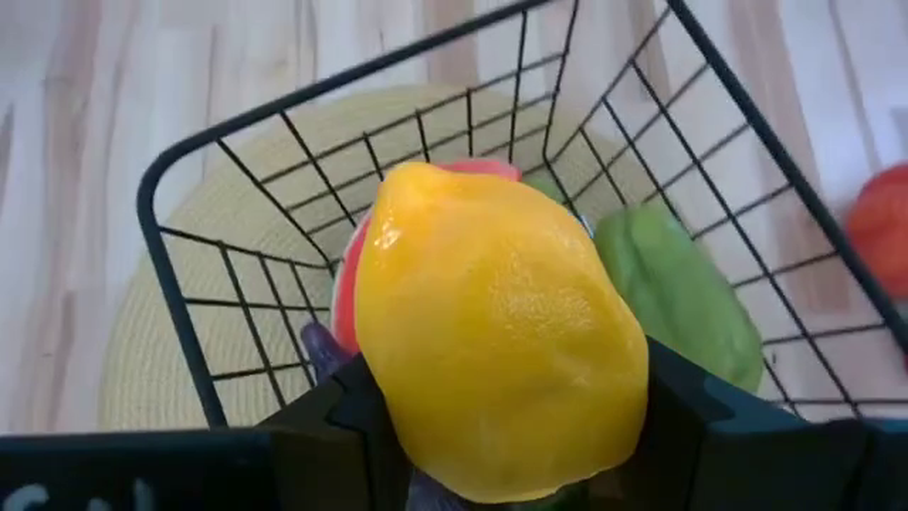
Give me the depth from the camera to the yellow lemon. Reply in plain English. Close to 72 millimetres.
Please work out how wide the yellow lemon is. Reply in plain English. About 42 millimetres, judging by the image.
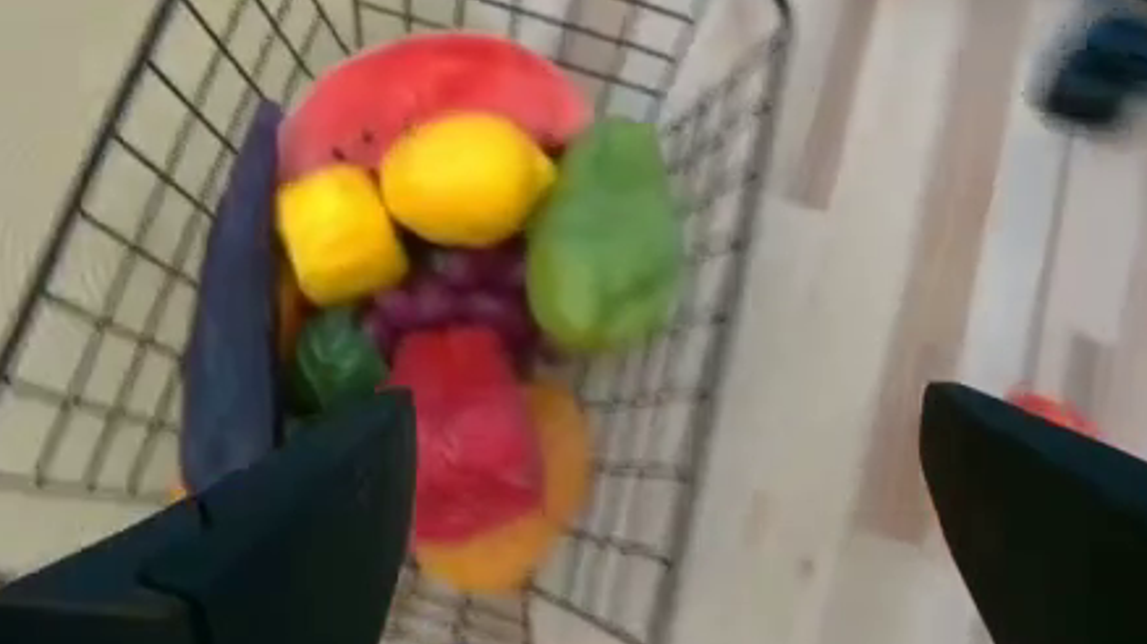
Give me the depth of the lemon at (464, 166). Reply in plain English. Close to 334 millimetres.
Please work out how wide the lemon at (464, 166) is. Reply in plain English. About 59 millimetres, judging by the image.
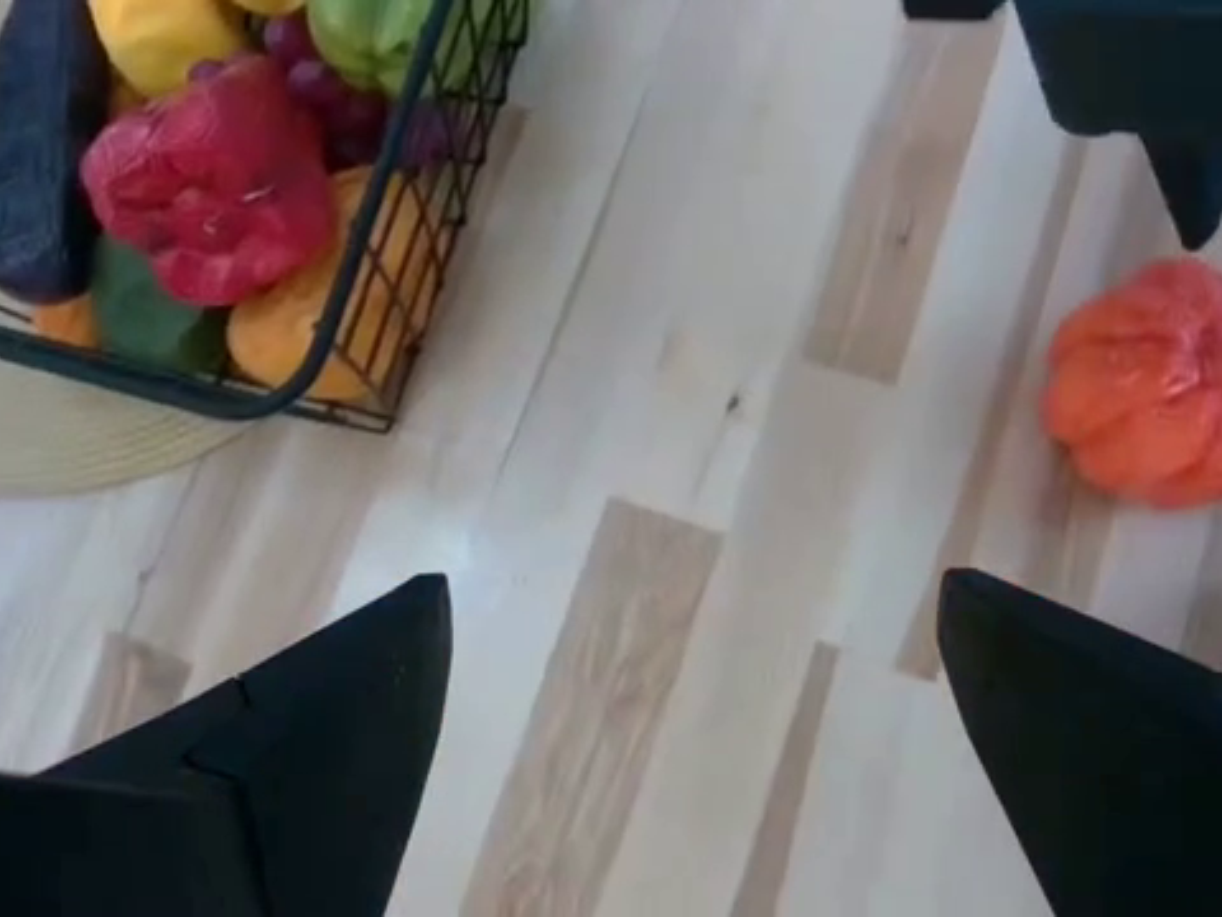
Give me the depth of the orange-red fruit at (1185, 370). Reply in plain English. Close to 252 millimetres.
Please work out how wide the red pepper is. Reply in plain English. About 70 millimetres, judging by the image.
